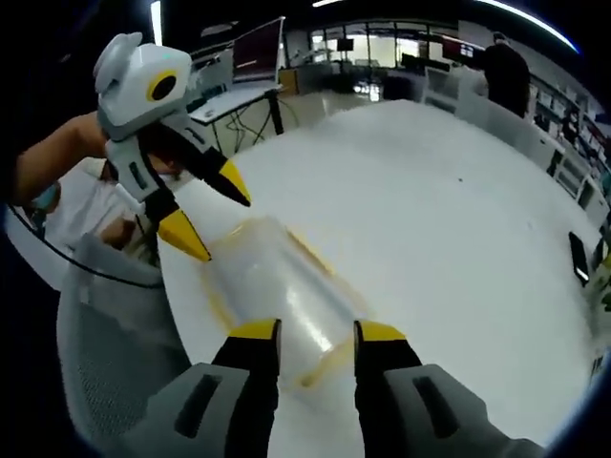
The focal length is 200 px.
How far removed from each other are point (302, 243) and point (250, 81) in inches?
25.37

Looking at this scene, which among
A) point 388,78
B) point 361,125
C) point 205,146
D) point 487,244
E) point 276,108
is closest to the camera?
point 205,146

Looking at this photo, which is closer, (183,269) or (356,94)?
(183,269)

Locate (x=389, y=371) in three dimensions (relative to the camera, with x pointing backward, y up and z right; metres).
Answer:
(-0.061, -0.054, 0.029)

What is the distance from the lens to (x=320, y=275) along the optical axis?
25.7 centimetres

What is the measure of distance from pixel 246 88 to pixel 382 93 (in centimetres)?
410.0

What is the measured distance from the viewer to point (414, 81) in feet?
9.672

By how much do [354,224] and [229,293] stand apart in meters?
0.208

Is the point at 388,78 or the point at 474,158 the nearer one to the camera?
the point at 474,158

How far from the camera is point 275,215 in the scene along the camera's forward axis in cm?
33.7

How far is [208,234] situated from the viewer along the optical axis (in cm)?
32.9

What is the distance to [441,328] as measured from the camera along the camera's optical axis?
0.186 metres

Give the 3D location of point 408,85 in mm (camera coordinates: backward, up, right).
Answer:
(-3017, 3034, 1957)

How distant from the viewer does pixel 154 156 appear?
0.493 feet

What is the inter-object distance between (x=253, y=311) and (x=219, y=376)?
19.3 centimetres

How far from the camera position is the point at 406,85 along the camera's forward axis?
3.031 metres

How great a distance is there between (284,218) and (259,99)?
41.1cm

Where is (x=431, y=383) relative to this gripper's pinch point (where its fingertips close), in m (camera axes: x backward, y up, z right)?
(0.081, 0.003, 0.030)

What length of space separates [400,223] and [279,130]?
2.259 ft

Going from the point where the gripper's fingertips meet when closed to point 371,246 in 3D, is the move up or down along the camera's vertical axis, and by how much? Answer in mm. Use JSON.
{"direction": "up", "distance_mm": 35}

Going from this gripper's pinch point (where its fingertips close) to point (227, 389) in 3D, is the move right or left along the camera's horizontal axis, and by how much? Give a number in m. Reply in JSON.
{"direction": "left", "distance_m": 0.038}

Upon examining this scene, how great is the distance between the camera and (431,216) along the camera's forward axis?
29.8 cm

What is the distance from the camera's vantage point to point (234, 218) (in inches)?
13.56

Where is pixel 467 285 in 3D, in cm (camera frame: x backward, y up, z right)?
(-21.2, -7.4, 21.2)

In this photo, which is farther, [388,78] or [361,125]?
[388,78]

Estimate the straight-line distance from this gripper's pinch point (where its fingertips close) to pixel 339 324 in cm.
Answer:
10.0

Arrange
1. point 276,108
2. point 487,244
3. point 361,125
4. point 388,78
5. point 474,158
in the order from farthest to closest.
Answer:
1. point 388,78
2. point 276,108
3. point 361,125
4. point 474,158
5. point 487,244
